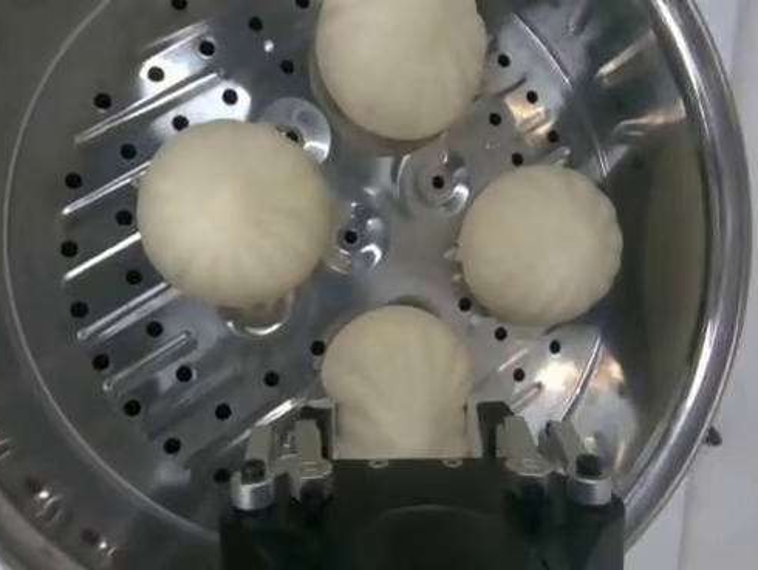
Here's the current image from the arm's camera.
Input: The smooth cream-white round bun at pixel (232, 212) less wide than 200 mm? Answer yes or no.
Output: yes
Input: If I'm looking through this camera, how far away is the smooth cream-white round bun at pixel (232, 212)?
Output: 182 mm
